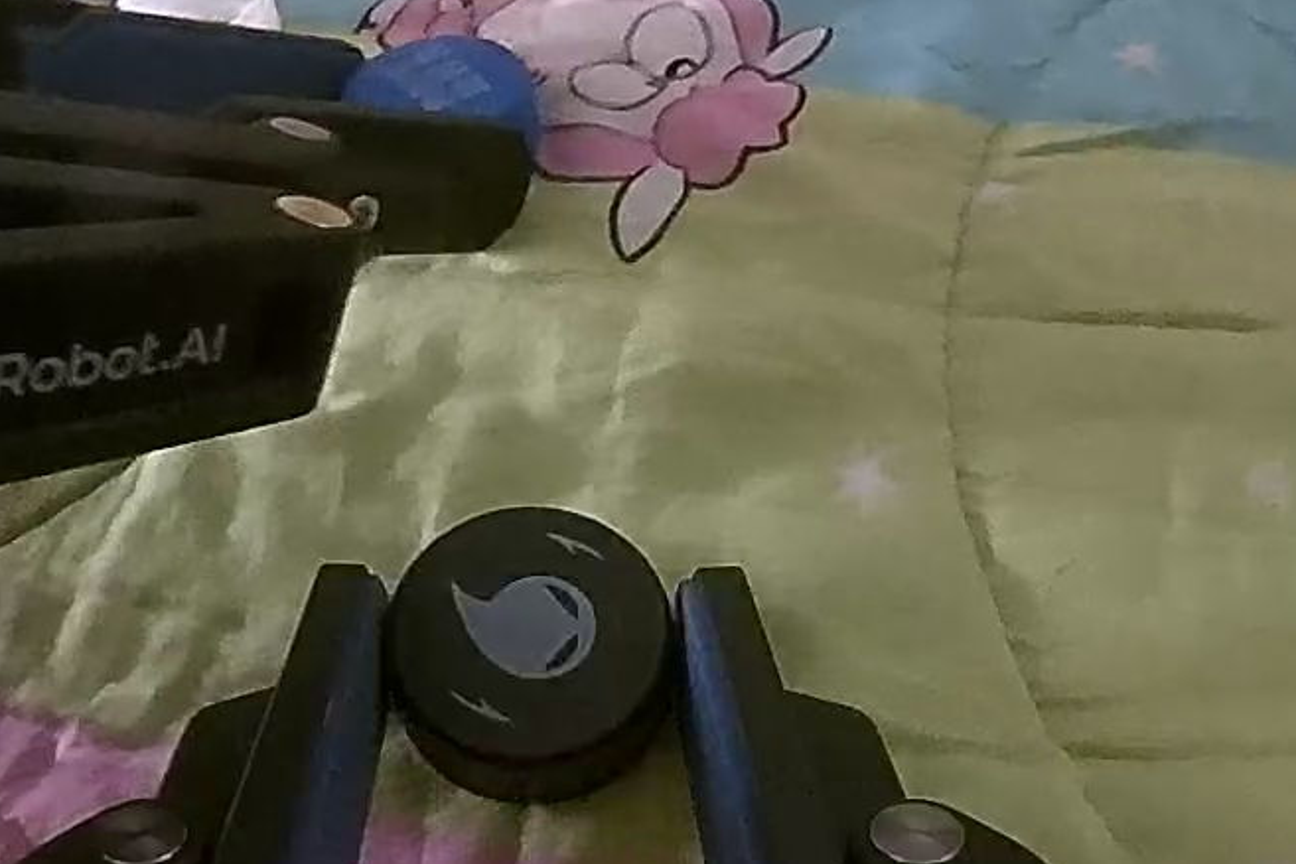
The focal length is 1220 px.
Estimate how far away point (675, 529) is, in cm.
13.8
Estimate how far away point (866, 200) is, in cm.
17.1
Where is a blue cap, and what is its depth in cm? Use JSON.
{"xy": [468, 79], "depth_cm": 17.8}
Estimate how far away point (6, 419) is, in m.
0.079
